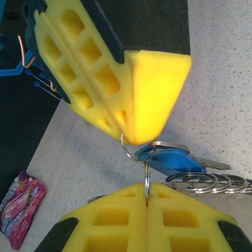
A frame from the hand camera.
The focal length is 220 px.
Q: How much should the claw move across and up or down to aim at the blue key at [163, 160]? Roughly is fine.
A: right by 1 centimeter, up by 1 centimeter
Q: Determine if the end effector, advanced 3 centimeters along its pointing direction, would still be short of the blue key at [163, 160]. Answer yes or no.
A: no
